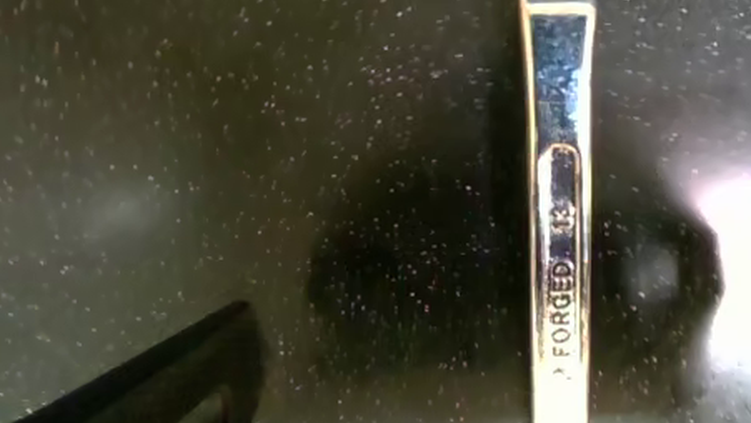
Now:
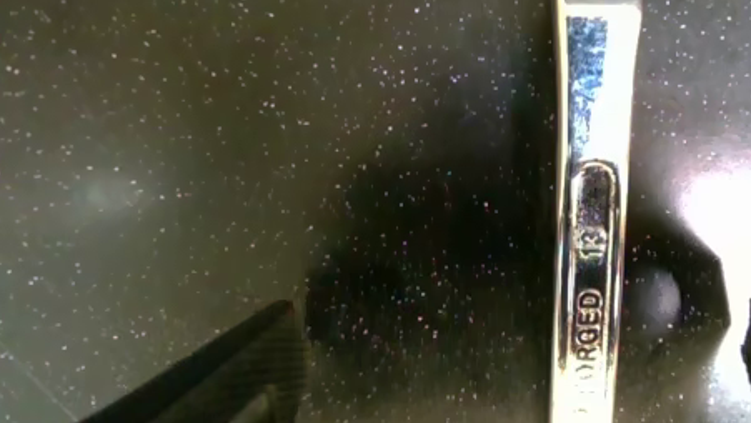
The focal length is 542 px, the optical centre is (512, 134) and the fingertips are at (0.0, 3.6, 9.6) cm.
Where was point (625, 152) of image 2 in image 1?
[588, 135]
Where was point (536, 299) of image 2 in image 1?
[517, 273]
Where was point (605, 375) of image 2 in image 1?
[579, 338]
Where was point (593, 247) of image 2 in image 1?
[562, 220]
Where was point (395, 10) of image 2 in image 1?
[380, 15]
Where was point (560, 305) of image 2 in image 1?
[535, 275]
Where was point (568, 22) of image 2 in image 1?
[531, 19]
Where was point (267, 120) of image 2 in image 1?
[268, 119]
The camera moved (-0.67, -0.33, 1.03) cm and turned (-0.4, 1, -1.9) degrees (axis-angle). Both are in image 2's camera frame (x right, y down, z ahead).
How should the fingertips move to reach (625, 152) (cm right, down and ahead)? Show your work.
Same point in image 1: (588, 135)
Lens distortion: small
With the camera's turn undone = (588, 135) rotated by (0.4, -1, 1.9) degrees = (578, 134)
Disparity in x = 578 - 625 = -47 px
Pixels from centre = 578 - 512 = 66 px
Depth = (focal length × move right - pixels from centre × move ahead) / disparity = (542 × (-0.67) - 66 × 1.03) / (-47) = (-363.14 - 67.98) / (-47) = -431.12 / (-47) = 9.2 cm
Right of the camera = (x - centre x) × depth / focal length = (625 - 512) × 9.2 / 542 = 1.9 cm
Down from the camera = (y - centre y) × depth / focal length = (152 - 134) × 9.2 / 542 = 0.3 cm
From the fingertips = (right, down, depth) - fingertips = (1.9, 0.3, 9.2) - (0.0, 3.6, 9.6) = (1.9, -3.3, -0.4) cm
Between the fingers? no
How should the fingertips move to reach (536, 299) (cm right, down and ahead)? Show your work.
Same point in image 1: (517, 273)
Lens distortion: small
With the camera's turn undone = (517, 273) rotated by (0.4, -1, 1.9) degrees = (503, 269)
Disparity in x = 503 - 536 = -33 px
Pixels from centre = 503 - 512 = -9 px
Depth = (focal length × move right - pixels from centre × move ahead) / disparity = (542 × (-0.67) - (-9) × 1.03) / (-33) = (-363.14 - (-9.27)) / (-33) = -353.87 / (-33) = 10.7 cm
Right of the camera = (x - centre x) × depth / focal length = (536 - 512) × 10.7 / 542 = 0.5 cm
Down from the camera = (y - centre y) × depth / focal length = (299 - 134) × 10.7 / 542 = 3.3 cm
From the fingertips = (right, down, depth) - fingertips = (0.5, 3.3, 10.7) - (0.0, 3.6, 9.6) = (0.5, -0.3, 1.1) cm
Between the fingers? maybe
